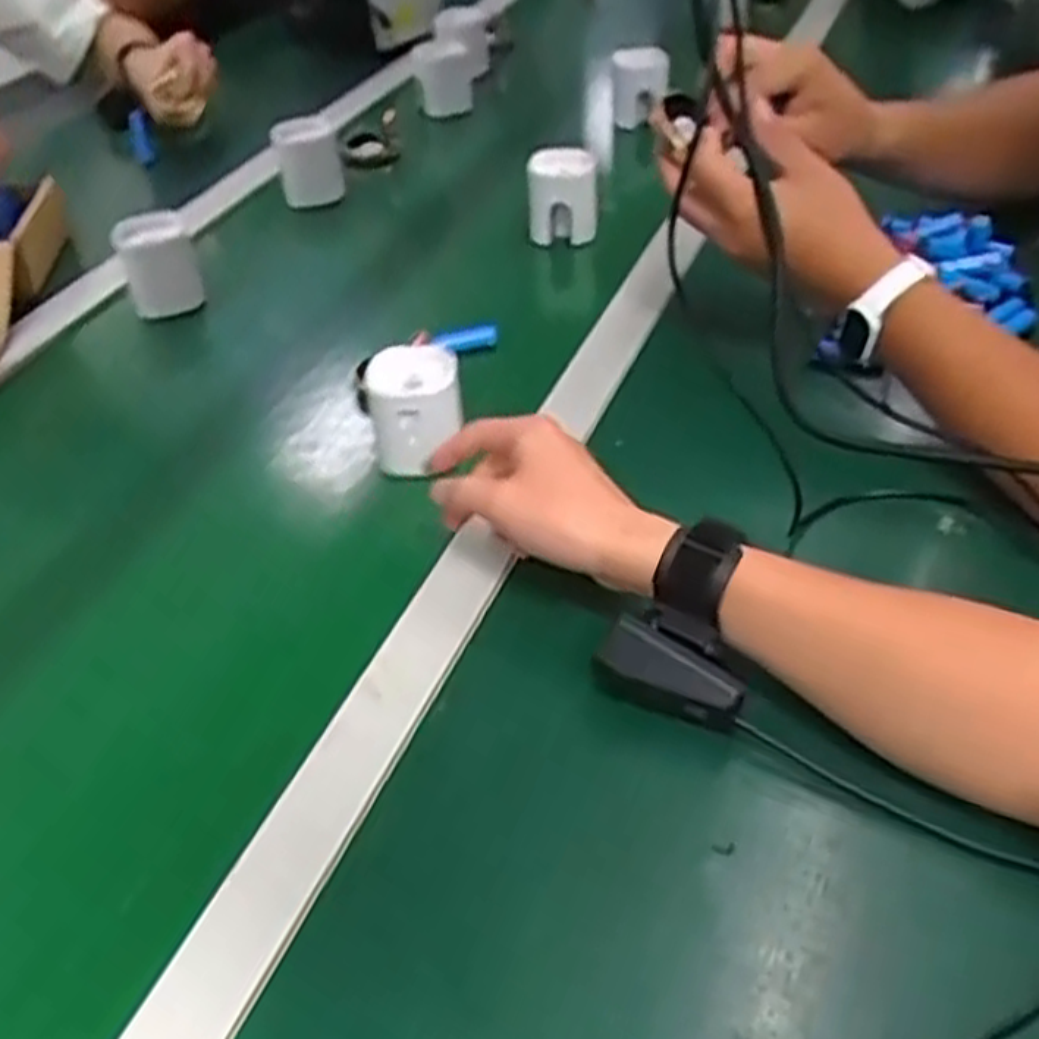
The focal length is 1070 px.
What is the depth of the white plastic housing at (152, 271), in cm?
88.1
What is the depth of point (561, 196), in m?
0.894
